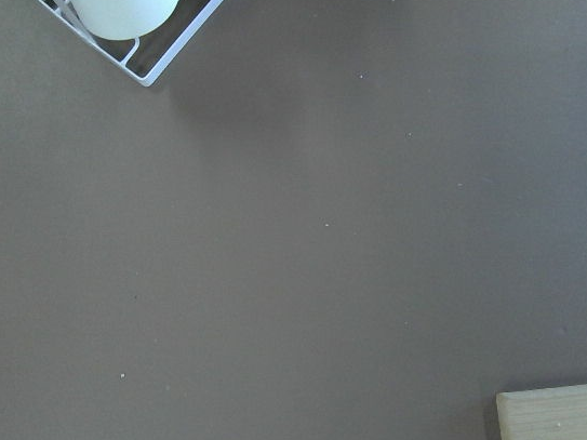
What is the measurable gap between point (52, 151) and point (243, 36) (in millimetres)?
194

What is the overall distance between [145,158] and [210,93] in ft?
0.26

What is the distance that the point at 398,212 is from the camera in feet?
1.37

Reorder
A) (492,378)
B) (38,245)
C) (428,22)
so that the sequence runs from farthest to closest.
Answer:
(428,22) → (38,245) → (492,378)

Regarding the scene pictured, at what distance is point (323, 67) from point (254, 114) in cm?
7.3

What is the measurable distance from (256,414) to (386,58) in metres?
0.32

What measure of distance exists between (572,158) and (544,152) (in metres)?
0.02

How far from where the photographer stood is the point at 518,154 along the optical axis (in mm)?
424

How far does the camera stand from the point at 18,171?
430 mm

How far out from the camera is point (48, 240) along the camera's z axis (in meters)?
0.42

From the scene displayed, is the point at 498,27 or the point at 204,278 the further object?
the point at 498,27

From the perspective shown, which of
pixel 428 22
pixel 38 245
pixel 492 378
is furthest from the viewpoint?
pixel 428 22

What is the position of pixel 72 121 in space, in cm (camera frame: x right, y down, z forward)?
(-19.1, -8.5, 43.7)

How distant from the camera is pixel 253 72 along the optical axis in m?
0.44

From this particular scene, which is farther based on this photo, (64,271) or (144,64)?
(144,64)

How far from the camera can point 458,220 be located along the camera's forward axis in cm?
41.5

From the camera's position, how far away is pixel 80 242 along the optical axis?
417mm

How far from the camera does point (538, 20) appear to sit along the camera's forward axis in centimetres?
44.5

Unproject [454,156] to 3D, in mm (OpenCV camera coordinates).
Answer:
(135, -54, 424)

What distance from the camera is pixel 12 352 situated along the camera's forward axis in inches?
15.84

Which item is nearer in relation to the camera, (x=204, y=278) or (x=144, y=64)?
(x=204, y=278)

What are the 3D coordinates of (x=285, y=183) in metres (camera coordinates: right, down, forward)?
(-0.006, -0.031, 0.423)

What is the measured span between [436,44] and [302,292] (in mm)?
245
